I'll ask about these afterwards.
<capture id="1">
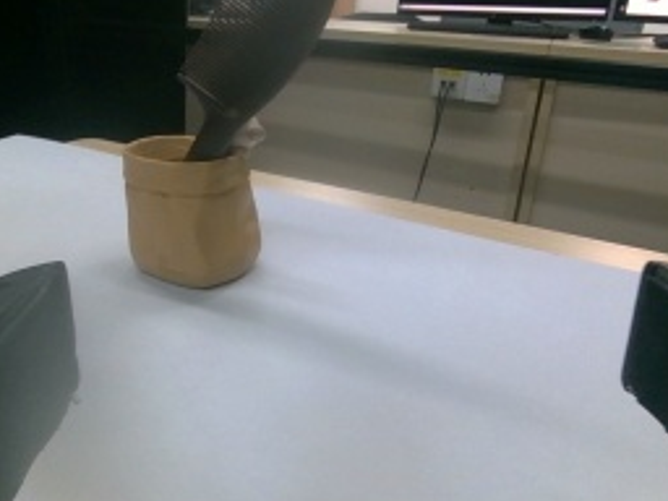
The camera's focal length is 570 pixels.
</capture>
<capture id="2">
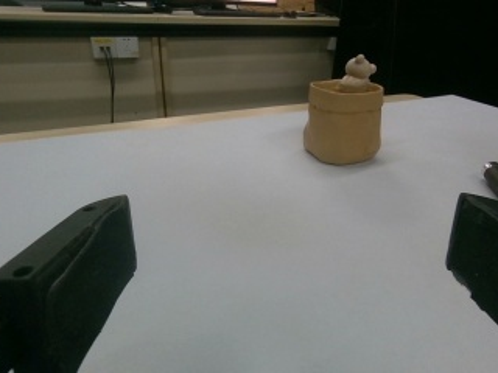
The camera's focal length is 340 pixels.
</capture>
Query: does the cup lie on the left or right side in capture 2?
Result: right
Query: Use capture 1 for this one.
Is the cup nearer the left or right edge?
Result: left
